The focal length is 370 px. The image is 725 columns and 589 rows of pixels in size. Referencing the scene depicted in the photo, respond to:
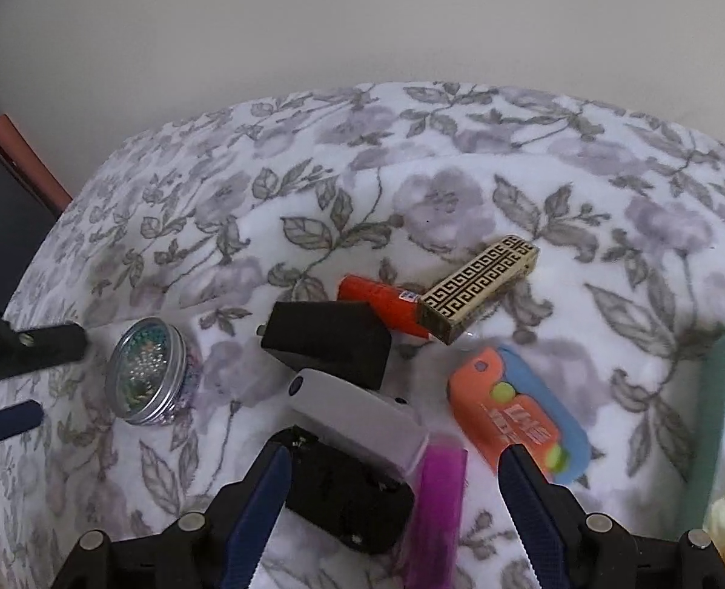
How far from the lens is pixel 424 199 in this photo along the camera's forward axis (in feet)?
0.804

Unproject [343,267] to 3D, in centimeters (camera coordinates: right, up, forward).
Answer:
(-1.2, 1.7, 23.4)

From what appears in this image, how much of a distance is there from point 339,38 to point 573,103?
261mm

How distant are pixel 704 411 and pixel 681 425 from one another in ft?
0.048

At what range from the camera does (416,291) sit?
8.20 inches

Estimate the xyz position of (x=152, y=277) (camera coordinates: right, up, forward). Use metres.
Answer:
(-0.188, 0.021, 0.299)

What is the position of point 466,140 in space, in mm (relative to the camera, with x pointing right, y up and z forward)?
(80, 126, 273)

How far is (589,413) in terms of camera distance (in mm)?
145

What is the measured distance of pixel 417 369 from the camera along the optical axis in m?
0.183

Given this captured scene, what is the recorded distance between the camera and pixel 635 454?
0.414 feet

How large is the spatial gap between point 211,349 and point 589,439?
0.226m

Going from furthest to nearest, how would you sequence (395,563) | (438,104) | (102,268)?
1. (102,268)
2. (438,104)
3. (395,563)

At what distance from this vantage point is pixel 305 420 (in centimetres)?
14.7

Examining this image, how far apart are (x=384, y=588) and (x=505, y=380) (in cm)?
11.0

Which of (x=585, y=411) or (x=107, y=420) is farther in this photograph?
(x=107, y=420)

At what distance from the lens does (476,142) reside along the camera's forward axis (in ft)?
0.884

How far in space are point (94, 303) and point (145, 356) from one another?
18.0 centimetres

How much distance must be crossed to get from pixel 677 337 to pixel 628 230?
0.076m

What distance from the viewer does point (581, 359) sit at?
6.27 inches

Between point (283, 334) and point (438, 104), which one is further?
point (438, 104)

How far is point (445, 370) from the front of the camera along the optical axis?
0.586ft

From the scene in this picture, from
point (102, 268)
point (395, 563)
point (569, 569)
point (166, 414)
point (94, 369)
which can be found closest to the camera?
point (569, 569)

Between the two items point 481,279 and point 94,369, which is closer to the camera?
point 481,279
